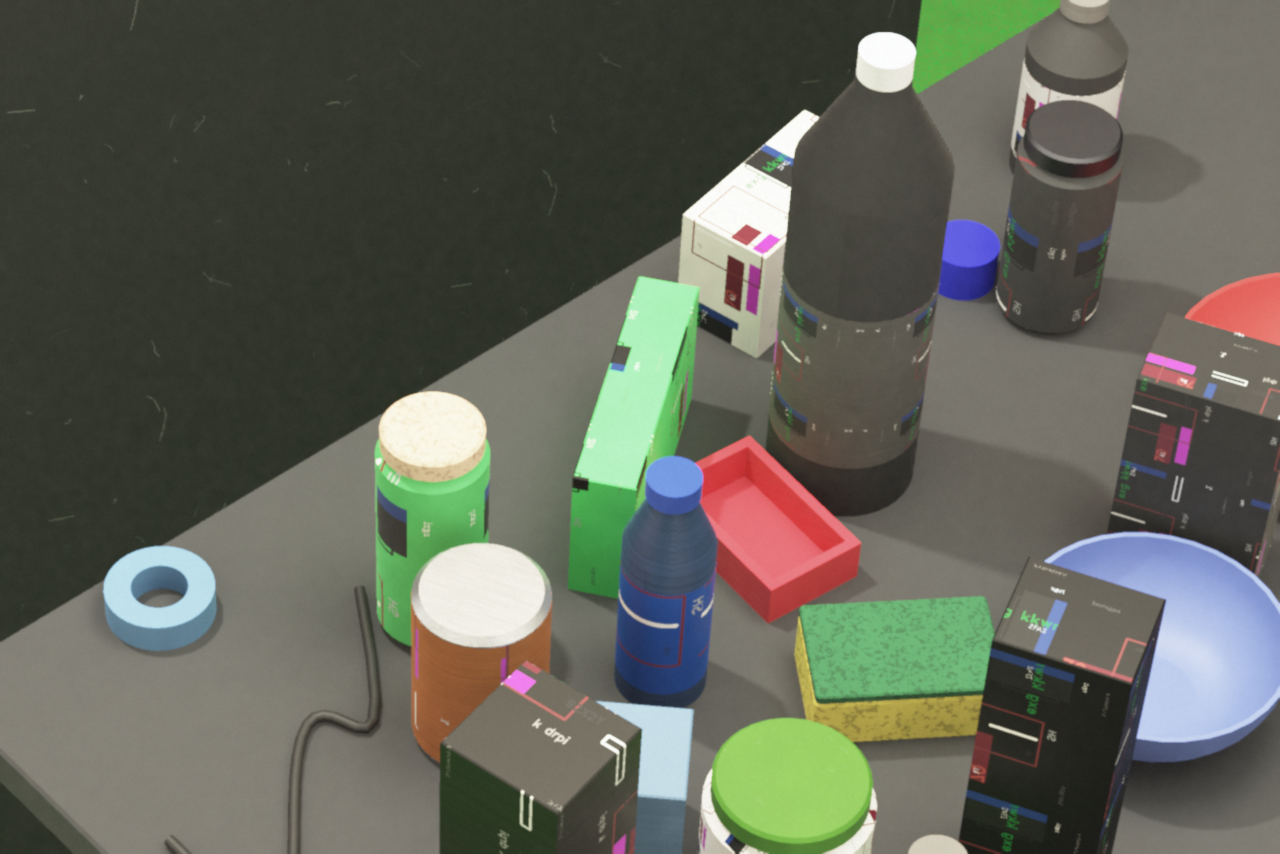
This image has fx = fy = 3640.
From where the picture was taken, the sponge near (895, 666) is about 198 centimeters away.
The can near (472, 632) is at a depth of 189 centimeters.
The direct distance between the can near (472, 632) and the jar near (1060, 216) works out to 49 centimeters.
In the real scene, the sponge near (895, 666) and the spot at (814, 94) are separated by 100 centimeters, point to point.
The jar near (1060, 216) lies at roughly 216 centimeters from the camera.
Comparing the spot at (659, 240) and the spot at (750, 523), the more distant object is the spot at (659, 240).
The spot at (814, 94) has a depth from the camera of 290 centimeters.
